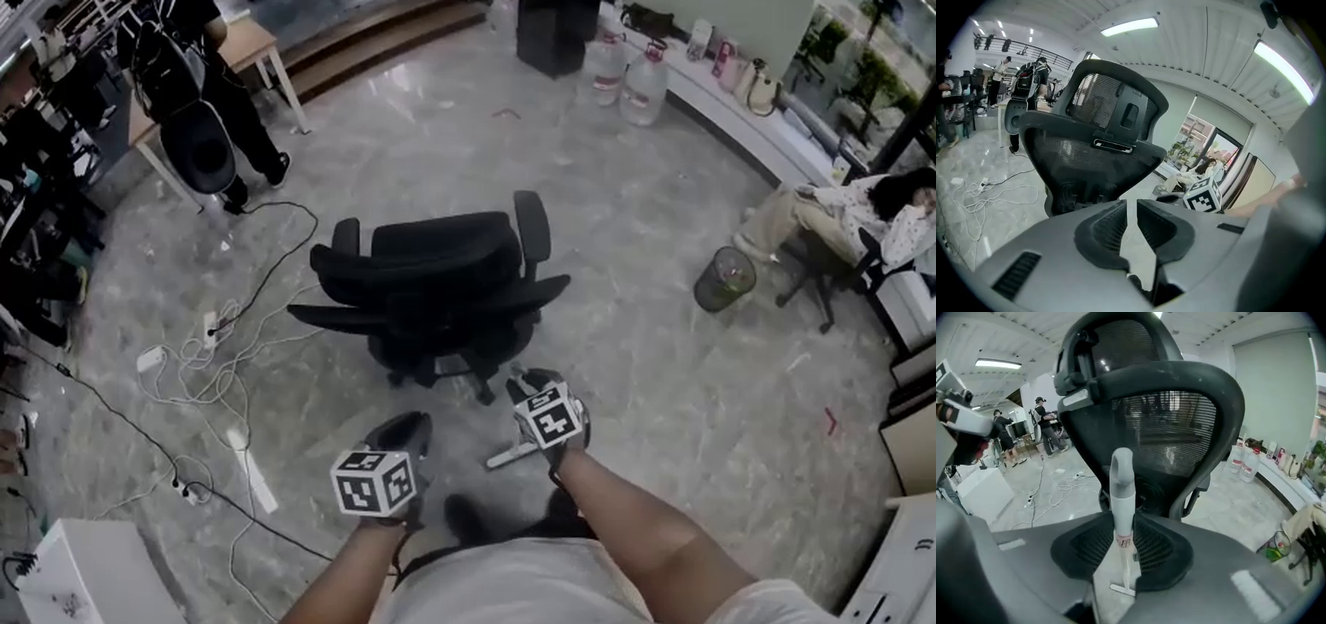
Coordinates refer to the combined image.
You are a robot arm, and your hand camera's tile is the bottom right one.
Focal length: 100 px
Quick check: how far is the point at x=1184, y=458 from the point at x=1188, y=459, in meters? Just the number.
0.007
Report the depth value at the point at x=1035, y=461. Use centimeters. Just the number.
231.9
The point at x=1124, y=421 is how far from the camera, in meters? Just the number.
0.212
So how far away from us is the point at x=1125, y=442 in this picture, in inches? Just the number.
10.4
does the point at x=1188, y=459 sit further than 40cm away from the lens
no
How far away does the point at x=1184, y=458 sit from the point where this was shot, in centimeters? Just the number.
19.8
